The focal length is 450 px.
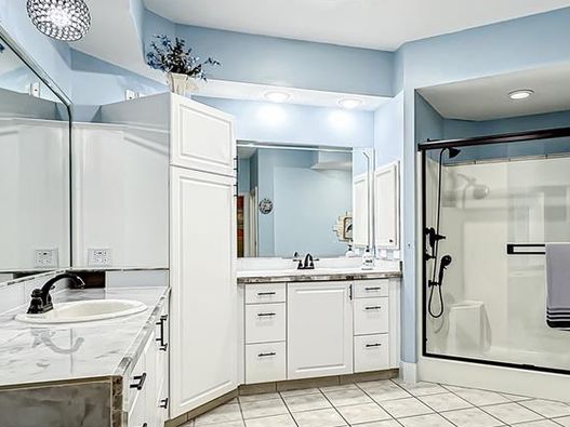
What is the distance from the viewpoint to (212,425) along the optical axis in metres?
2.71

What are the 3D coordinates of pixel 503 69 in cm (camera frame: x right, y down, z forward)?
(155, -101, 307)

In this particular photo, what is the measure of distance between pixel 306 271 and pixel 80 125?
5.76ft

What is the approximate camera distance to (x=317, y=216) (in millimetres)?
3787

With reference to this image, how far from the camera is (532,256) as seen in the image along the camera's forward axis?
329 centimetres

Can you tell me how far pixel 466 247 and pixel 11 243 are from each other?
3.01 m

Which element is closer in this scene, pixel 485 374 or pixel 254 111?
pixel 485 374

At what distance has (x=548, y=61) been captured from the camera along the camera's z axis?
2.92 meters

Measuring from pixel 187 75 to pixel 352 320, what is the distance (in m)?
2.05

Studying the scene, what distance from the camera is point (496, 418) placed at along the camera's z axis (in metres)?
2.61

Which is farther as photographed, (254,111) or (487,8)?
(254,111)

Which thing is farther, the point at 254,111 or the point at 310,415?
the point at 254,111

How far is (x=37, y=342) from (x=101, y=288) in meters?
1.59

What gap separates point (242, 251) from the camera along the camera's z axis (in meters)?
3.59

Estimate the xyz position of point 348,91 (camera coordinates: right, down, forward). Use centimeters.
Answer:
(53, -97, 363)

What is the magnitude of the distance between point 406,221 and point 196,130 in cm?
168

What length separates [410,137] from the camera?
3.45 meters

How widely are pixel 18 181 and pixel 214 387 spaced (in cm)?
166

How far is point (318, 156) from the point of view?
3.85 meters

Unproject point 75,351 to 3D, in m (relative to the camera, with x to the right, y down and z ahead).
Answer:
(-0.51, 0.34, 1.15)

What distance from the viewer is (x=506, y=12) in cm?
298
